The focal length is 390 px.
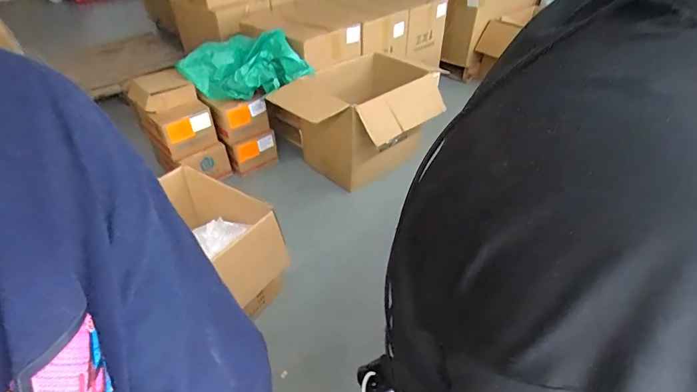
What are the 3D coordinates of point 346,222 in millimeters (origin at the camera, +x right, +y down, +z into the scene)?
(-7, 116, 1722)

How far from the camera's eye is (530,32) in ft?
1.274

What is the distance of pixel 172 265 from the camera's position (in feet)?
0.766

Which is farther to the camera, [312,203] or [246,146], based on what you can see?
[312,203]

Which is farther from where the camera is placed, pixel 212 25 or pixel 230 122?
pixel 212 25

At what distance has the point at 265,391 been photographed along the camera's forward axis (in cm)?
30.6

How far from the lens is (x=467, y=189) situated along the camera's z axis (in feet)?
1.121

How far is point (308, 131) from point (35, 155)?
149.8cm

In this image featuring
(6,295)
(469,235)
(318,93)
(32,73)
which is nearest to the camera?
(6,295)

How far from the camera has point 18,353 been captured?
0.547ft

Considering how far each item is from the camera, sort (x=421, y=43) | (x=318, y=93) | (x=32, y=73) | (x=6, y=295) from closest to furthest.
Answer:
1. (x=6, y=295)
2. (x=32, y=73)
3. (x=318, y=93)
4. (x=421, y=43)

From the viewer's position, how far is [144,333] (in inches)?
8.33

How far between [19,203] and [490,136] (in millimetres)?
283

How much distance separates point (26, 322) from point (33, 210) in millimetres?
48

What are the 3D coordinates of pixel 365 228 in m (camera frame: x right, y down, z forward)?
(0.073, 0.140, 1.686)

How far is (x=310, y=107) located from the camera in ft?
4.705

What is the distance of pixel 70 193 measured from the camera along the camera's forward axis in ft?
0.591

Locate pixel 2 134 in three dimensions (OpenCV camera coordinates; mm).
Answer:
(-146, -26, 164)

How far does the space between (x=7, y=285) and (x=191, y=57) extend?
1.574 meters

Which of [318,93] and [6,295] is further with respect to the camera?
[318,93]

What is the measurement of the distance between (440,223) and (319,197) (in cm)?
142.1

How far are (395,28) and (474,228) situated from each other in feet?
4.550

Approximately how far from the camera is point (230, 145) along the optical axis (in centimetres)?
162.6
